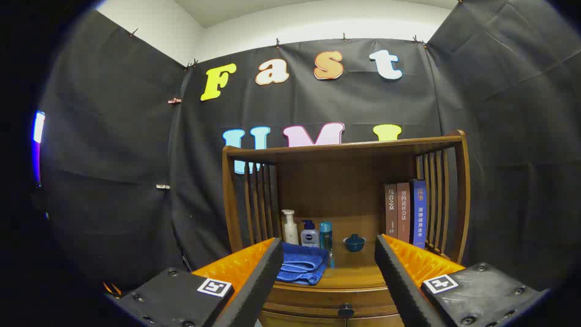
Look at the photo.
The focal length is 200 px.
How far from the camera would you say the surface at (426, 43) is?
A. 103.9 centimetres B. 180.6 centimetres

A. 103.9 centimetres

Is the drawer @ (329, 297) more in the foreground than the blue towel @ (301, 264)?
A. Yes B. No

A. Yes

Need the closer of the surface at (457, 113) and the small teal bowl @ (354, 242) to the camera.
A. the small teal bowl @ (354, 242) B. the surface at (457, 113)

A. the small teal bowl @ (354, 242)

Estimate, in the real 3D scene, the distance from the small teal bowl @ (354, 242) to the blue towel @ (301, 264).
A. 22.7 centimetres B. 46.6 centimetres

A. 22.7 centimetres

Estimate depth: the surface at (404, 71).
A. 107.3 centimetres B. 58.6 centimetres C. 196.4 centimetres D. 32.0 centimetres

A. 107.3 centimetres

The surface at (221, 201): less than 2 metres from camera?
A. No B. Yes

B. Yes

